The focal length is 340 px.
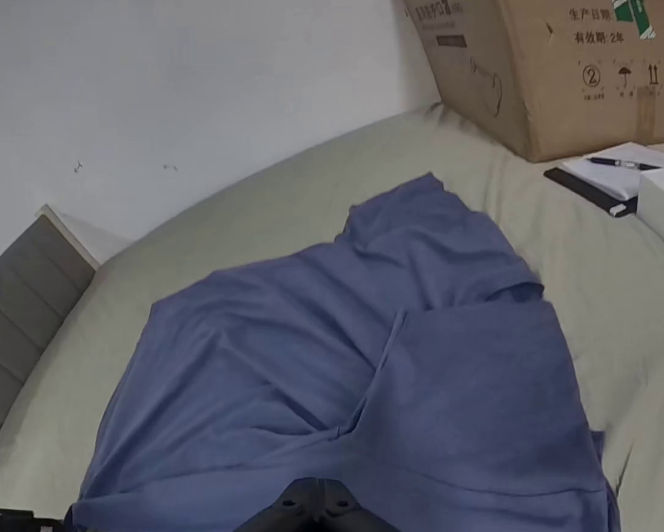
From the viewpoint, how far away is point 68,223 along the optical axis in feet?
3.958

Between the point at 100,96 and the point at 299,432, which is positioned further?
the point at 100,96

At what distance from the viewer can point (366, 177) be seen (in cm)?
71.0

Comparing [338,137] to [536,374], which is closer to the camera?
[536,374]

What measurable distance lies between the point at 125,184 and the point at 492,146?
3.943ft

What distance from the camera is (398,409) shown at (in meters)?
0.268

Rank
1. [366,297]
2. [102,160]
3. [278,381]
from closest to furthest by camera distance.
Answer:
[278,381]
[366,297]
[102,160]

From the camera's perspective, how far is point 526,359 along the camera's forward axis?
0.863 feet

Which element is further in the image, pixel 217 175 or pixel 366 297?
pixel 217 175

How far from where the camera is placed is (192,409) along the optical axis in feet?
1.219

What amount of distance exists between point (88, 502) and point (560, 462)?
0.492 meters

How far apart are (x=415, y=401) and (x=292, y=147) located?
101.5 centimetres

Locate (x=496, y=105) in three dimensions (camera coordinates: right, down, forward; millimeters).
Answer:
(321, -328, 600)

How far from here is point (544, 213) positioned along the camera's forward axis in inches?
16.35

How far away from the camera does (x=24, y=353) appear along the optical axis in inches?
32.40

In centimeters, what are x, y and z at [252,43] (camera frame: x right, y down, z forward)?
(-22.6, -69.7, 92.4)

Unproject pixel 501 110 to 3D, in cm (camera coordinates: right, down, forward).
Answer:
(32.3, -31.3, 58.7)

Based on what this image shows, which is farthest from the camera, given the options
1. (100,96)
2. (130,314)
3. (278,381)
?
(100,96)

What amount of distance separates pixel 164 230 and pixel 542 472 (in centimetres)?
122.1

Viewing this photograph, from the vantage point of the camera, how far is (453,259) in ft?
1.302

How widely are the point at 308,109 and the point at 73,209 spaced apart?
1.022 meters

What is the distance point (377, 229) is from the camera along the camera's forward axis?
517 millimetres

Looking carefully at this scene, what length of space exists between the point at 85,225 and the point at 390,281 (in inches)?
54.42
